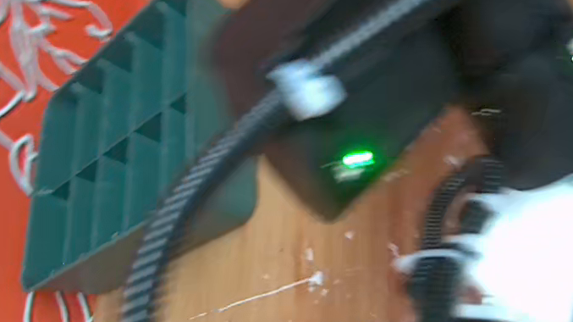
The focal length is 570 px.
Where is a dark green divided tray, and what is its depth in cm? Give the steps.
Pixel: (138, 110)
Opposite edges: (23, 285), (214, 0)
Size in the image = √((214 - 23)² + (285 - 0)²) = 343 px
Physical size ≈ 35.4 cm
Distance from the camera = focal length × physical size / size in the image = 570 × 35.4 / 343 = 58.8 cm
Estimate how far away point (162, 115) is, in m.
0.55
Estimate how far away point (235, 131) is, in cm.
15.4
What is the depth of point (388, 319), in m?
0.40
